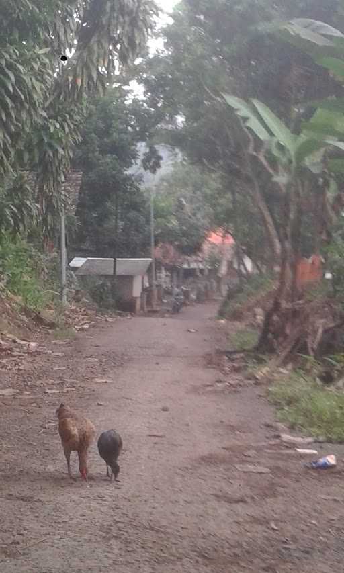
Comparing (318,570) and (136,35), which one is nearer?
(318,570)

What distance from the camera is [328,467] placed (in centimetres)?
597

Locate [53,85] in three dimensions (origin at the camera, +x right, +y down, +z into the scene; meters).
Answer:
(-1.70, -2.89, 11.09)

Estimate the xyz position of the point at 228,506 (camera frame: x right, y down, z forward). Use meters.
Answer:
(0.36, 1.40, 4.91)

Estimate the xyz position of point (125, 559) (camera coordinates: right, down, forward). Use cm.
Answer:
(-23, 138, 388)

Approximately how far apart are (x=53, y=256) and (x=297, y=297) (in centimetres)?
1145

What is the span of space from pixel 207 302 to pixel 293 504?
4359 centimetres

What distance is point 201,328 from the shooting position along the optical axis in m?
20.9

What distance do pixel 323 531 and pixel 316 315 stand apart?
21.0 feet

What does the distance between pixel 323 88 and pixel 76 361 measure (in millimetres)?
7607

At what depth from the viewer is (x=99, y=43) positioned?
1088 centimetres

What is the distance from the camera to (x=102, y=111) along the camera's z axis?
89.2 feet

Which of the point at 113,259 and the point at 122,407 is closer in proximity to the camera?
the point at 122,407

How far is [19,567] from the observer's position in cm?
376

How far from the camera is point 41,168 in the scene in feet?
38.4

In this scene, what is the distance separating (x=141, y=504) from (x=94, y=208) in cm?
2443

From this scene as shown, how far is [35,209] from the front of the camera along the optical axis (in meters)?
12.8

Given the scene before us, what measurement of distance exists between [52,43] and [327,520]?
312 inches

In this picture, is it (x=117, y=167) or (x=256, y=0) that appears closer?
(x=256, y=0)

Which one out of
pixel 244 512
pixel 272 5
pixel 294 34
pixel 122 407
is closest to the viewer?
pixel 244 512

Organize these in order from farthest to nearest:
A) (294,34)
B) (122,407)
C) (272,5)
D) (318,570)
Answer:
(272,5)
(294,34)
(122,407)
(318,570)

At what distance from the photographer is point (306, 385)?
29.7ft

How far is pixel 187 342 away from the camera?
15609 mm
